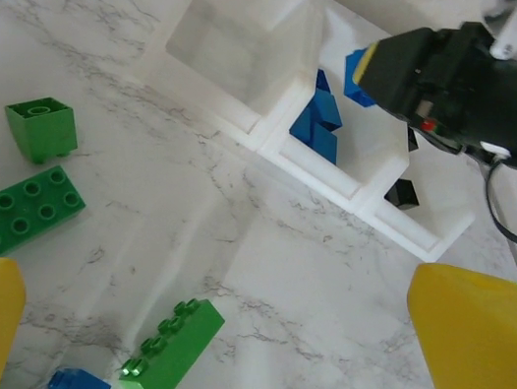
Would the blue brick seen at (68, 383) be in the half of this photo touching the neighbouring image if the neighbour went on the right? no
Would an arrow drawn from the gripper pointing toward the blue brick seen at (68, 383) aim to the right or left? left
Splitting the image down the middle and listing items per half, on which half's list, left or right, does the small green block seen at (41, 123) appear? left
Seen through the back of a slide of this image, which side holds the small green block seen at (41, 123), right or left? right
